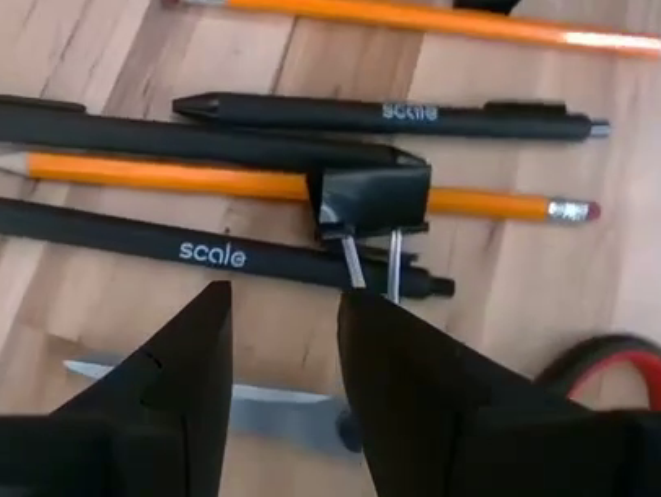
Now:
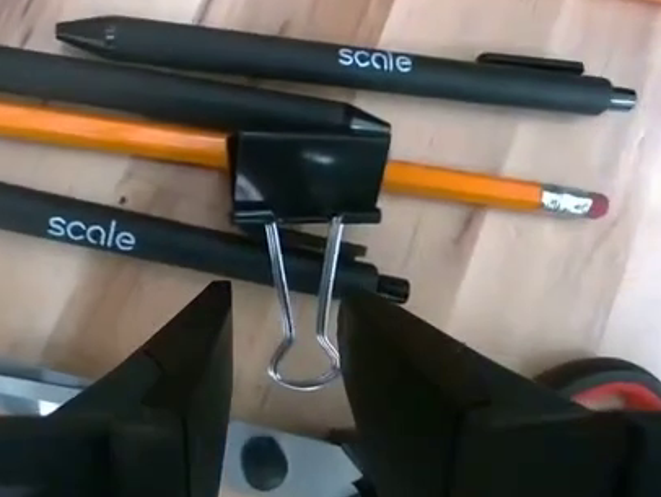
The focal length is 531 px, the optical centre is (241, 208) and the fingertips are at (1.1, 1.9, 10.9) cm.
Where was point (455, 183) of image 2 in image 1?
[480, 201]
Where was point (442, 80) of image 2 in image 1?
[460, 124]
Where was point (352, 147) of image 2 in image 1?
[401, 177]
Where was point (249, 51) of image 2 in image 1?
[316, 111]
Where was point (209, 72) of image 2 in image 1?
[286, 129]
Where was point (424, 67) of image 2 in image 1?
[446, 115]
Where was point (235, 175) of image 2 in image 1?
[319, 203]
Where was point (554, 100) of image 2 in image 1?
[547, 132]
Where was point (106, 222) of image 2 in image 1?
[223, 245]
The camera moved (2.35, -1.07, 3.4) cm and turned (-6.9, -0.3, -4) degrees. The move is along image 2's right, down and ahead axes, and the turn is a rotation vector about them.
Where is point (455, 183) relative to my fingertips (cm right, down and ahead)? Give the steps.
Match in image 1: (480, 201)
Lens distortion: small
With the camera's turn undone = (480, 201) rotated by (6.9, 0.3, 4) degrees = (487, 154)
Disparity in x = 487 − 455 = 32 px
Pixels from centre = 487 − 241 = 246 px
Depth = (focal length × move right − pixels from centre × move ahead) ÷ disparity = (531 × 2.35 − 246 × 3.4) ÷ 32 = (1247.85 − 836.4) ÷ 32 = 411.45 ÷ 32 = 12.9 cm
Right of the camera = (x − centre x) × depth ÷ focal length = (455 − 241) × 12.9 ÷ 531 = 5.2 cm
Down from the camera = (y − centre y) × depth ÷ focal length = (183 − 208) × 12.9 ÷ 531 = -0.6 cm
From the fingertips = (right, down, depth) − fingertips = (5.2, -0.6, 12.9) − (1.1, 1.9, 10.9) = (4.1, -2.5, 2.0) cm
Is that point where the fingertips would close? no
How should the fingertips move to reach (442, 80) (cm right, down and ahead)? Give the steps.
Match in image 1: (460, 124)
Lens distortion: small
With the camera's turn undone = (460, 124) rotated by (6.9, 0.3, 4) degrees = (477, 73)
Disparity in x = 477 − 442 = 35 px
Pixels from centre = 477 − 241 = 236 px
Depth = (focal length × move right − pixels from centre × move ahead) ÷ disparity = (531 × 2.35 − 236 × 3.4) ÷ 35 = (1247.85 − 802.4) ÷ 35 = 445.45 ÷ 35 = 12.7 cm
Right of the camera = (x − centre x) × depth ÷ focal length = (442 − 241) × 12.7 ÷ 531 = 4.8 cm
Down from the camera = (y − centre y) × depth ÷ focal length = (80 − 208) × 12.7 ÷ 531 = -3.1 cm
From the fingertips = (right, down, depth) − fingertips = (4.8, -3.1, 12.7) − (1.1, 1.9, 10.9) = (3.7, -5.0, 1.8) cm
Is that point where the fingertips would close? no
